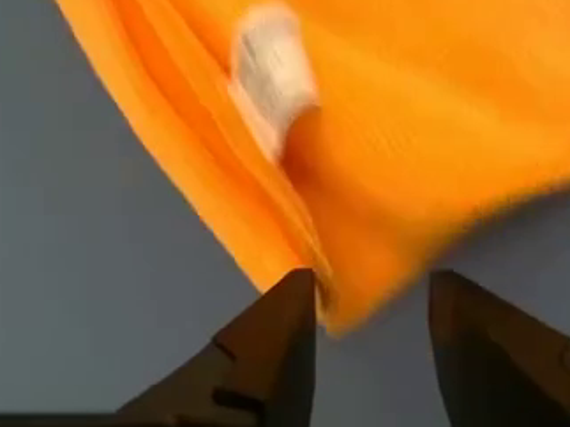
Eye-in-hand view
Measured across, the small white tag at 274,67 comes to 0.8 inches.
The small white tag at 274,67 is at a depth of 4.8 inches.
